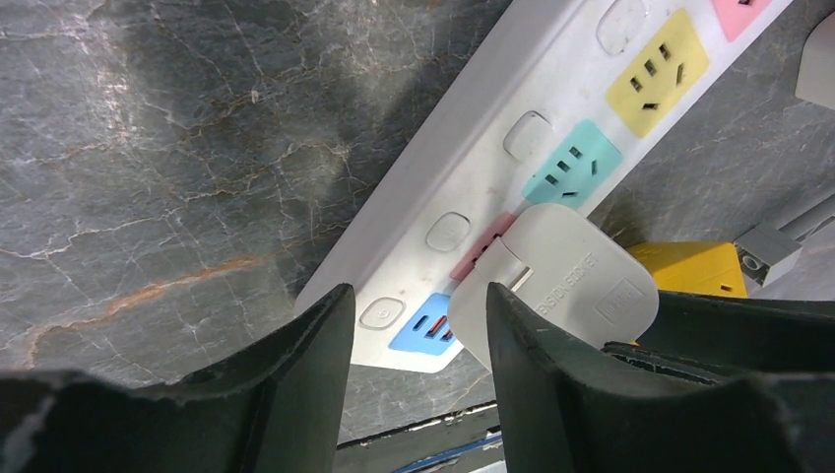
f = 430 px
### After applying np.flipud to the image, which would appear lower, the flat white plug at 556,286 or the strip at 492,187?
the strip

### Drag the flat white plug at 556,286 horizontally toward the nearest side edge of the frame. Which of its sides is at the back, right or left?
left

